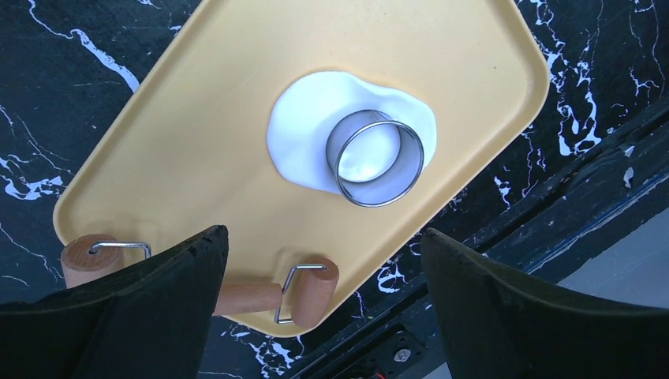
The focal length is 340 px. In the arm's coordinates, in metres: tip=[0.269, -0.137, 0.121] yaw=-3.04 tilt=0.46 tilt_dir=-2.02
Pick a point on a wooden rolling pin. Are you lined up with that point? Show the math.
Wooden rolling pin: pixel (312, 288)
Where the gripper would land: (288, 154)
Error right in the image ≈ 0.010 m
Error up in the image ≈ -0.103 m
Image right, in the arm's axes = (cos(yaw), sin(yaw)) = (cos(-3.04), sin(-3.04)) = (-0.995, -0.101)
Image up, in the arm's axes = (-sin(yaw), cos(yaw)) = (0.101, -0.995)
Move = error right × image right + error up × image up = 0.010 × (-0.995, -0.101) + (-0.103) × (0.101, -0.995) = (-0.020, 0.101) m
Goal = tip + move = (0.269, -0.137) + (-0.020, 0.101) = (0.249, -0.036) m
Distance to move = √((-0.020)² + 0.101²) = 0.103 m
Lined up (within 0.02 m)? 0.103 ≥ 0.02, so no
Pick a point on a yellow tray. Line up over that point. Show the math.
Yellow tray: pixel (197, 142)
Where the gripper would land: (288, 154)
Error right in the image ≈ -0.057 m
Error up in the image ≈ 0.012 m
Image right, in the arm's axes = (cos(yaw), sin(yaw)) = (cos(-3.04), sin(-3.04)) = (-0.995, -0.101)
Image up, in the arm's axes = (-sin(yaw), cos(yaw)) = (0.101, -0.995)
Move = error right × image right + error up × image up = -0.057 × (-0.995, -0.101) + 0.012 × (0.101, -0.995) = (0.058, -0.006) m
Goal = tip + move = (0.269, -0.137) + (0.058, -0.006) = (0.327, -0.143) m
Distance to move = √(0.058² + (-0.006)²) = 0.058 m
Lined up before the move (within 0.02 m)? 0.058 ≥ 0.02, so no
